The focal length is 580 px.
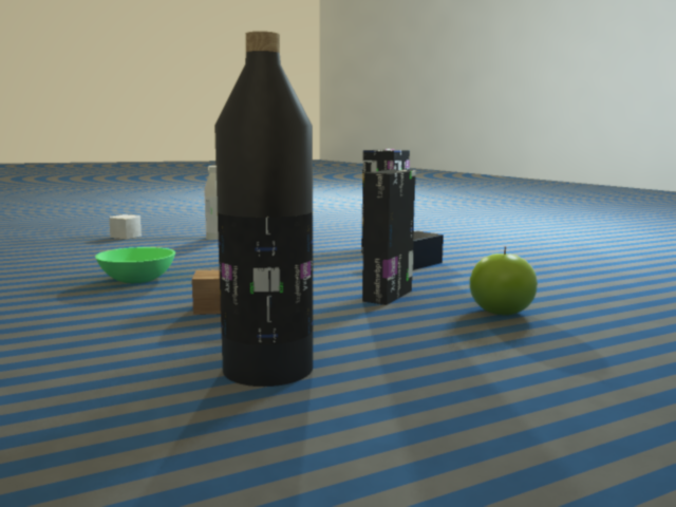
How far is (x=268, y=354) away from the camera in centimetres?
52.5

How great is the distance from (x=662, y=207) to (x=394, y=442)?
1.858 m

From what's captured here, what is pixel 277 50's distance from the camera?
510 millimetres

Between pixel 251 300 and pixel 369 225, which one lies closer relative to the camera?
pixel 251 300

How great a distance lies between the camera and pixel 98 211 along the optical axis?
5.690 ft

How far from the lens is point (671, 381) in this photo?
549 millimetres

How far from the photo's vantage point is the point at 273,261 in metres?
0.510

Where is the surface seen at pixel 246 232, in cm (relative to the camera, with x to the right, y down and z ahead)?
(-7.9, -1.8, 50.5)

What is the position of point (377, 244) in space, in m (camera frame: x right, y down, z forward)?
(0.053, -0.012, 0.781)

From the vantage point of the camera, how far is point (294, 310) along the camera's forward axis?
0.528 m

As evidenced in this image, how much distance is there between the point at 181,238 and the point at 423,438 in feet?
3.171

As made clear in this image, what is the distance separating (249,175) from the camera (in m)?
0.494

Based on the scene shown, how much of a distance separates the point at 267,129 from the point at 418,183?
2.472m

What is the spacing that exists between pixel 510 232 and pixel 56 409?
1139 millimetres

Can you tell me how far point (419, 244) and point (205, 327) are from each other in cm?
44.1

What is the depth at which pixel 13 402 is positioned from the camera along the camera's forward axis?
49.6 centimetres

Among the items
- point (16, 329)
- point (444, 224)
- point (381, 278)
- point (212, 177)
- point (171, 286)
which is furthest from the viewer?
point (444, 224)

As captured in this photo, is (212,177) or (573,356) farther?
(212,177)

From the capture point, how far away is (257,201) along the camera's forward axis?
0.498 m

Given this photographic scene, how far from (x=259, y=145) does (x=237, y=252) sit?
0.314 ft

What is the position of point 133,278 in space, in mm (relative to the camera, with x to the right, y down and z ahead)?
(-308, 37, 881)

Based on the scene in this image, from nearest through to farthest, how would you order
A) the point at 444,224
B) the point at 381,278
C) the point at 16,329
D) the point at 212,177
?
the point at 16,329 → the point at 381,278 → the point at 212,177 → the point at 444,224
